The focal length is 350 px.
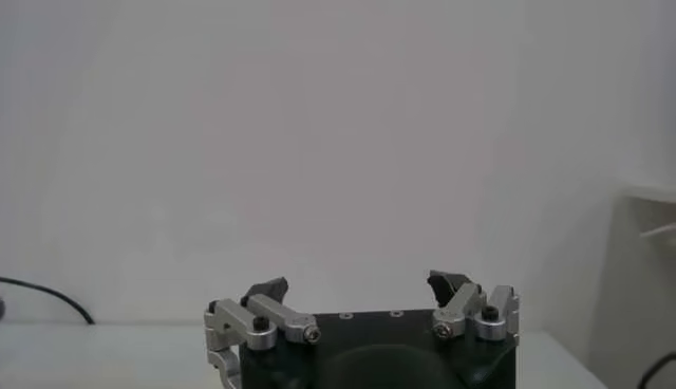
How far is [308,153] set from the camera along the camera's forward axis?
518mm

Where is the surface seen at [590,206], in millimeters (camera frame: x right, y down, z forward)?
(371, 8, 511)

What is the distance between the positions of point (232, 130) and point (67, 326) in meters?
0.426

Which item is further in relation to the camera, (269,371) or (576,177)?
(576,177)

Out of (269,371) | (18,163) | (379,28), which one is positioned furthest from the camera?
(18,163)

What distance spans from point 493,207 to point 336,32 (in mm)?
342

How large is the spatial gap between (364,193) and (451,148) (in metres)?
0.143

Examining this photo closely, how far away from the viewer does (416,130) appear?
1.661 ft

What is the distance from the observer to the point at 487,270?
0.533 m

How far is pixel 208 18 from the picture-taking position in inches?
19.34

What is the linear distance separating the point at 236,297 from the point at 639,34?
701mm

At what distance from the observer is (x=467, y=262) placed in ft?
1.750

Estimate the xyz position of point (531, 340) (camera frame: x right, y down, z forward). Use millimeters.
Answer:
(280, 205, 506)

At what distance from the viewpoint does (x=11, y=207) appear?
0.558 m

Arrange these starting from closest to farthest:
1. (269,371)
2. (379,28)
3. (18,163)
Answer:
(269,371) → (379,28) → (18,163)

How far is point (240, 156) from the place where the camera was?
52.3 centimetres

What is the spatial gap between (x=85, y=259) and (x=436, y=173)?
1.897 ft

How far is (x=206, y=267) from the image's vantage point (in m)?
0.554

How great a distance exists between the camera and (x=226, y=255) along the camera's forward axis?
549mm

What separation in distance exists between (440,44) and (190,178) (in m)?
0.417

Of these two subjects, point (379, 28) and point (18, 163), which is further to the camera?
point (18, 163)

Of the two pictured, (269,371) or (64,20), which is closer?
(269,371)

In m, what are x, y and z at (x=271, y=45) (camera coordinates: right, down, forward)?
(-0.099, -0.221, 0.495)
